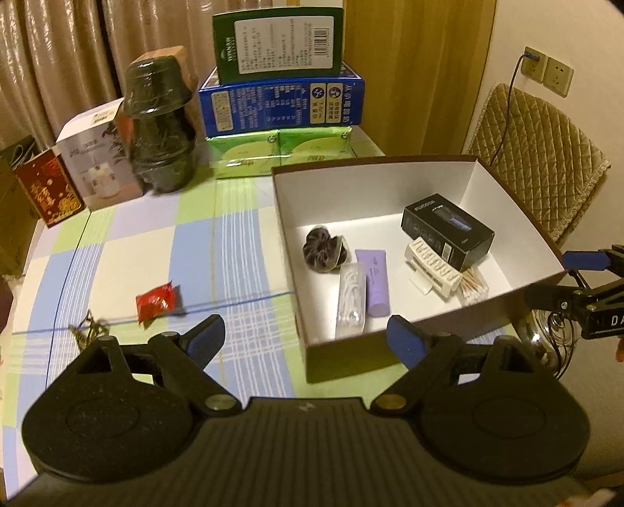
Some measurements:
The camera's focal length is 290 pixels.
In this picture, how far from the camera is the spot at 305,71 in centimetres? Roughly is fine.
about 41 centimeters
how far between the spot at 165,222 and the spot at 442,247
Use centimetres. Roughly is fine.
about 45 centimeters
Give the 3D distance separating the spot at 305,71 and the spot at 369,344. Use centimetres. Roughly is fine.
about 41 centimeters
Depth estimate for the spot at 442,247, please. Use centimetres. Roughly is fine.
about 37 centimeters
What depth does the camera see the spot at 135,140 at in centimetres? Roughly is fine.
about 42 centimeters
